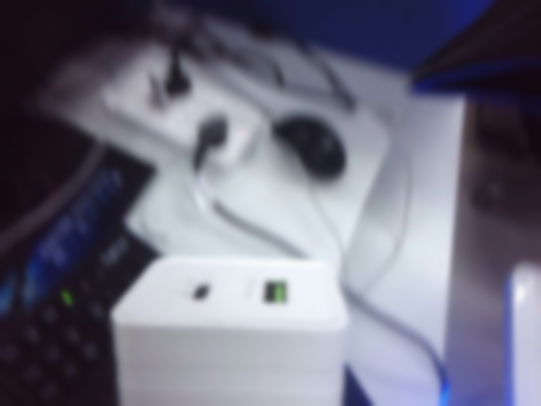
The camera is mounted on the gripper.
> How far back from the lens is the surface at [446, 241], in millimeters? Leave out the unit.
502
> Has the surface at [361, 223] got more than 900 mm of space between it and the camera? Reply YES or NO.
NO
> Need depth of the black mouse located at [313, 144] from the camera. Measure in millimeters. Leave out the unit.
464
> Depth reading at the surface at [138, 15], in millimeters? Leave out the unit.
670
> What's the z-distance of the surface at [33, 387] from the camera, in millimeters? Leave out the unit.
297
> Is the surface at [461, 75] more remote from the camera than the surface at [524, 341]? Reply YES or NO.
NO
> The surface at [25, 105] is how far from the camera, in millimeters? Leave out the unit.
476
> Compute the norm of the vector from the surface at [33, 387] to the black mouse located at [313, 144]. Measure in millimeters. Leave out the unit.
358
